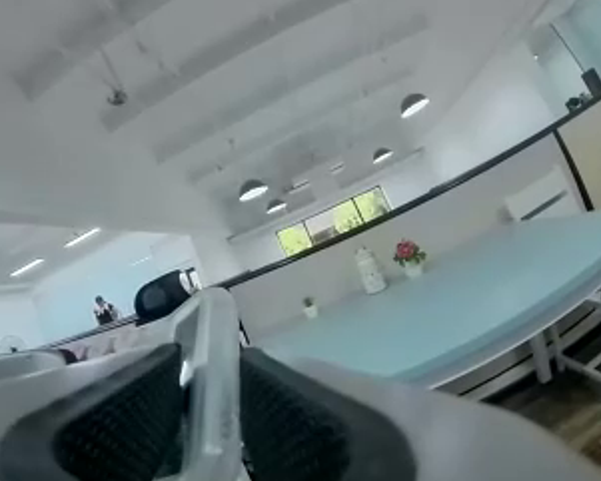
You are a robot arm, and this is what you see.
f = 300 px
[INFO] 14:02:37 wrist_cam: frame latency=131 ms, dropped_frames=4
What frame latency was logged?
131 ms

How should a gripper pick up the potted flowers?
Gently by the pot, kept upright.

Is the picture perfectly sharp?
No, it's somewhat soft and blurry.

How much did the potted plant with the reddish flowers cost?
Can't tell from the photo.

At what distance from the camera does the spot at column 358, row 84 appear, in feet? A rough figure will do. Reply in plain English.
17 ft from the camera.

